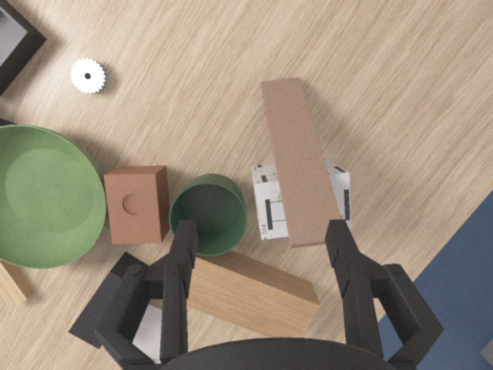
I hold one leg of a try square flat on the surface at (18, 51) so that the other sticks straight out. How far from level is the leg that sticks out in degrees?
1
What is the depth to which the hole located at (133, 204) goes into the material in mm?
3
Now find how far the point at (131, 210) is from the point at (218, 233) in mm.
118
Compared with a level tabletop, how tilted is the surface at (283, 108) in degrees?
47
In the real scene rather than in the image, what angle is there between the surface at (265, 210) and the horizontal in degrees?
0
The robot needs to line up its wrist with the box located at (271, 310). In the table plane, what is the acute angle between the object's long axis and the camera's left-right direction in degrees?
24
